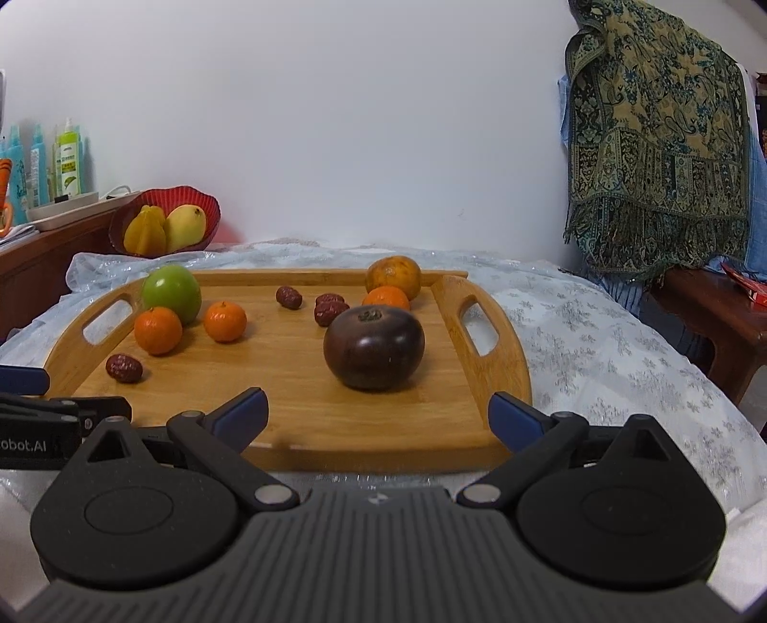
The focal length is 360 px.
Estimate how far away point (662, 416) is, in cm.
20.4
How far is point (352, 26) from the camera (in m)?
0.533
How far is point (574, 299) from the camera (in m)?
0.414
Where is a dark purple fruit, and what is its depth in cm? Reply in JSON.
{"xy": [374, 346], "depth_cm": 20.7}
